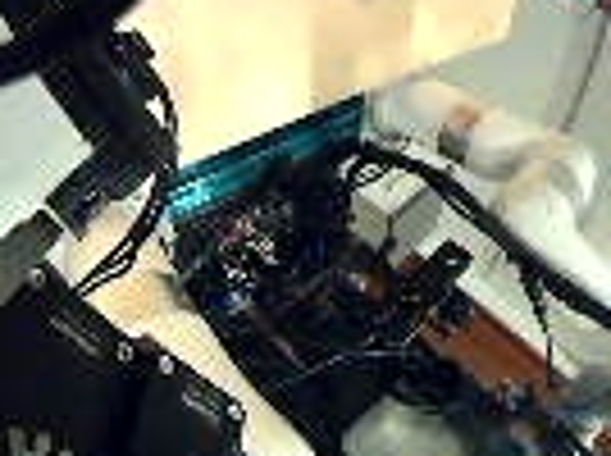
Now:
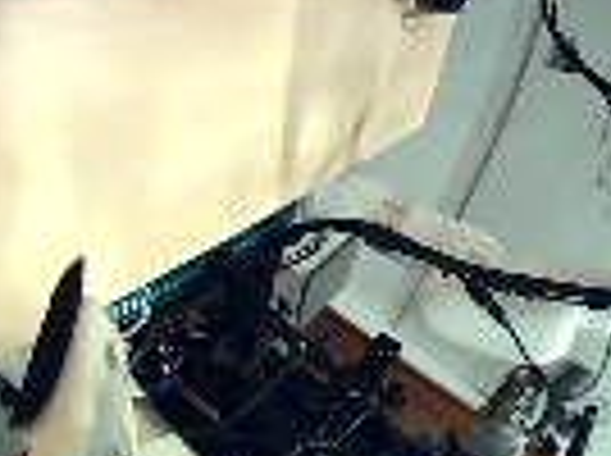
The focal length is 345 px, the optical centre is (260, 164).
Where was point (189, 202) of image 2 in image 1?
[227, 78]
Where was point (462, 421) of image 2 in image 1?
[545, 384]
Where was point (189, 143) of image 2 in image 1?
[218, 11]
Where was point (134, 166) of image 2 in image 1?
[162, 31]
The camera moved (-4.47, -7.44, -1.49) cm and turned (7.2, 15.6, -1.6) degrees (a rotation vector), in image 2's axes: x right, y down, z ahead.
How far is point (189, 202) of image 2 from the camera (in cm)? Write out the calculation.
Match in image 1: (227, 78)
Lens distortion: small
With the camera's turn undone = (227, 78) rotated by (-7.2, -15.6, 1.6) degrees = (131, 117)
Parallax in y = 117 - 202 = -85 px
Pixels from centre = 117 - 164 = -47 px
Depth = (focal length * move down - pixels from centre * move ahead) / parallax = (345 * (-7.44) - (-47) * (-1.49)) / (-85) = (-2566.8 - 70.03) / (-85) = -2636.83 / (-85) = 31.0 cm
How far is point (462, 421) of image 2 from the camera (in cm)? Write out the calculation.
Match in image 1: (545, 384)
Lens distortion: too large to triangulate
Depth ~ 121.0 cm
